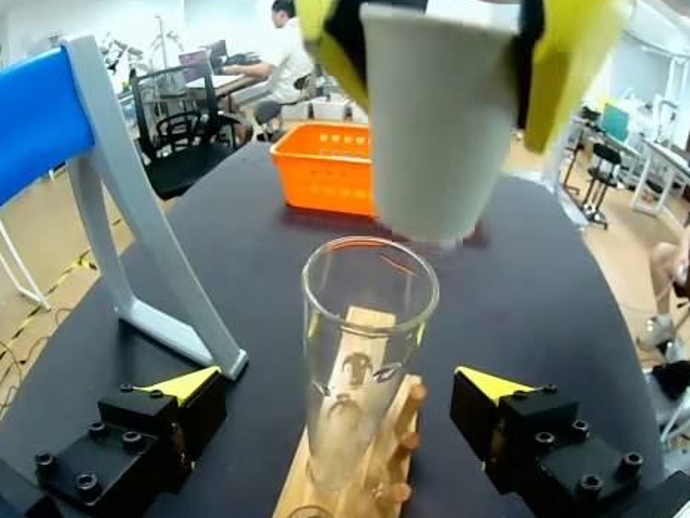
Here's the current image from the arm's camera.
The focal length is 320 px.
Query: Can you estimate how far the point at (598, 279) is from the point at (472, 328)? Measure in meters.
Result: 0.26
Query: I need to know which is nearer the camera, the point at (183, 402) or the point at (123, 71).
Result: point at (183, 402)
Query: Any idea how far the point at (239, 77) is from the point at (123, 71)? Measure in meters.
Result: 1.16
